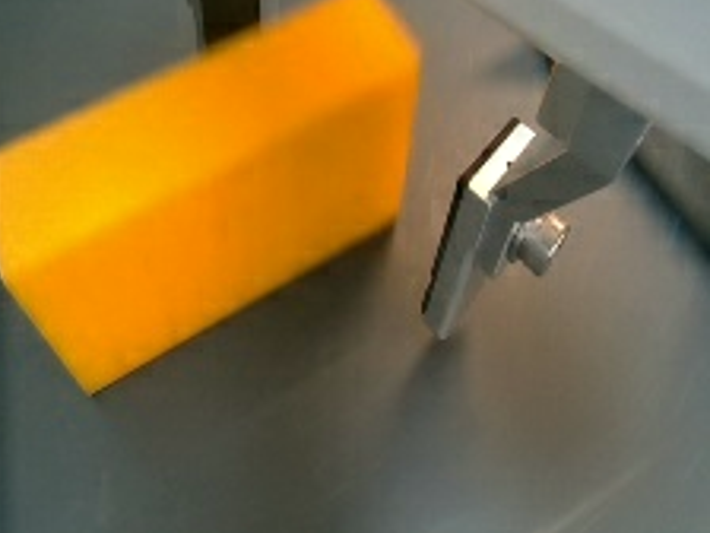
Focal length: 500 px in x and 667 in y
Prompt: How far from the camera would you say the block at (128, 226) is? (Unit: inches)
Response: 4.2

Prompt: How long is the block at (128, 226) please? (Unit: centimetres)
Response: 9.8

